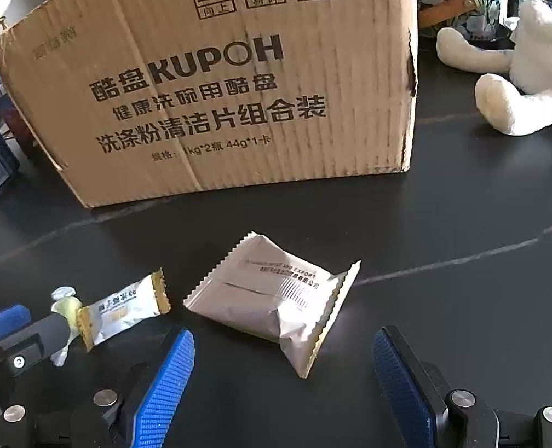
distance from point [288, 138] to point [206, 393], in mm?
132
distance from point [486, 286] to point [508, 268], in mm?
18
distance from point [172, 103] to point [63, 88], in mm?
68
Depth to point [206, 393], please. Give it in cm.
12.9
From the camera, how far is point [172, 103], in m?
0.162
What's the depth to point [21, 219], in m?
0.258
